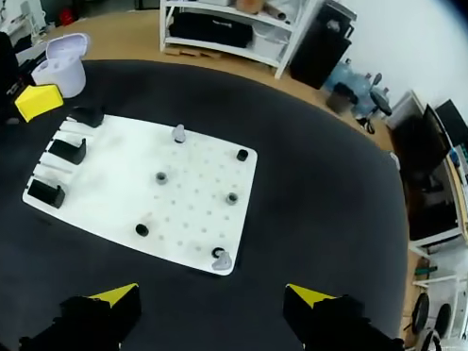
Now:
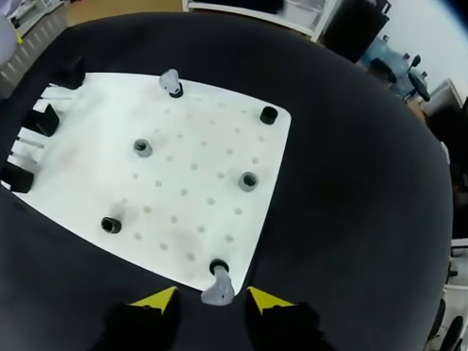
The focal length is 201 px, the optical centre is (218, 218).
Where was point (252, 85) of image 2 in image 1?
[230, 132]
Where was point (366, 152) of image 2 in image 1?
[314, 172]
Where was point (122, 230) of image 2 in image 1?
[149, 234]
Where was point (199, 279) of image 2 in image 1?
[204, 262]
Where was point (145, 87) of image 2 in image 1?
[156, 133]
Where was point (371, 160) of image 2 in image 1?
[318, 178]
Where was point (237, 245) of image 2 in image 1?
[227, 239]
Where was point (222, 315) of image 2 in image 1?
[222, 290]
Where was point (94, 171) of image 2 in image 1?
[123, 193]
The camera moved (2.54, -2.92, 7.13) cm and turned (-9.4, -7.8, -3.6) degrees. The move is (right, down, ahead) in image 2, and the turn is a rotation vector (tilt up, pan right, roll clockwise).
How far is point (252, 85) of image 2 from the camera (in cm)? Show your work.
Same point in image 1: (230, 132)
Lens distortion: too large to triangulate
Depth by eye ≈ 15.8 cm
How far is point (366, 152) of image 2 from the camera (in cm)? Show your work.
Same point in image 1: (314, 172)
Lens distortion: too large to triangulate
Depth by eye ≈ 15.8 cm
